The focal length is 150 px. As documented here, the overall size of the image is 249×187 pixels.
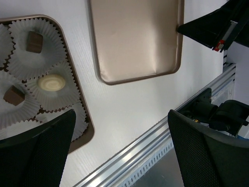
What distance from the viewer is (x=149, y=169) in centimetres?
45.4

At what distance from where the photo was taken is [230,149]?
0.06 metres

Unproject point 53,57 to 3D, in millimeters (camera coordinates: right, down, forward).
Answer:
(-101, -52, 214)

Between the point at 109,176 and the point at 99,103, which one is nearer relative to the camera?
the point at 99,103

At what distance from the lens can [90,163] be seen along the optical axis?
0.32m

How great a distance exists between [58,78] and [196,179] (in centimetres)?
21.0

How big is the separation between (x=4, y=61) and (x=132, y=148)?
316mm

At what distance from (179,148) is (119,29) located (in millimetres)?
235

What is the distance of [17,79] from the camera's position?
0.615ft

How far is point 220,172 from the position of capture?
0.07 meters

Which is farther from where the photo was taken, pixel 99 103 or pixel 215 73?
pixel 215 73

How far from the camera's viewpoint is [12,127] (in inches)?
7.73

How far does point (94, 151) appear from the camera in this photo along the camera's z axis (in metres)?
0.32

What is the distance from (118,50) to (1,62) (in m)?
0.18

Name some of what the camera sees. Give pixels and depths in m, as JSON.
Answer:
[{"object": "aluminium rail", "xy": [148, 148], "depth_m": 0.424}, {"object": "tan tin lid", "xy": [136, 38], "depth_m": 0.309}]

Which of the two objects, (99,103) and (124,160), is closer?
(99,103)

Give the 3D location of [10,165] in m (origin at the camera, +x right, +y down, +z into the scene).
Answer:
(-0.048, 0.030, 0.063)

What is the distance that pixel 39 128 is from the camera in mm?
96
